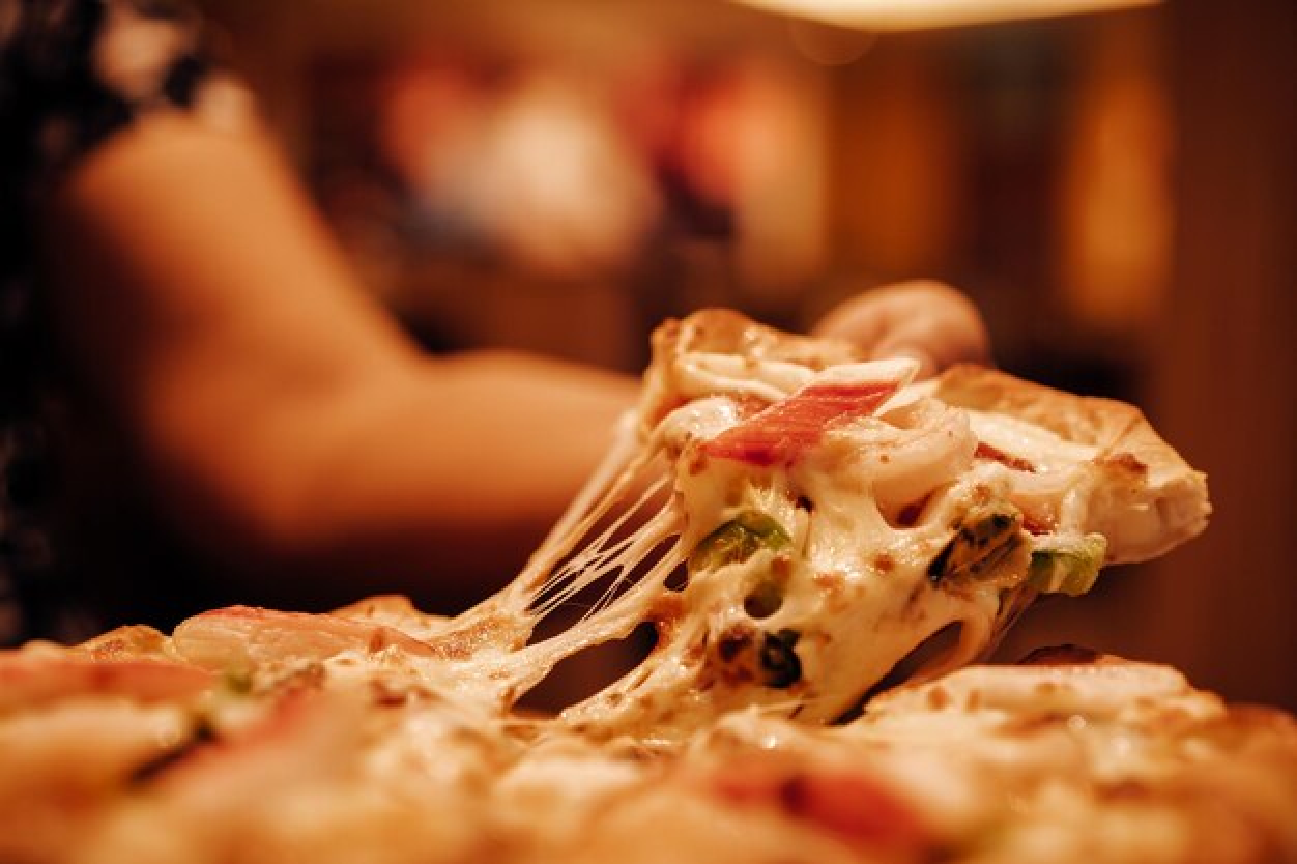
Length of the slice of ham at (811,413) (longest side)? (in centimeters) 4.8
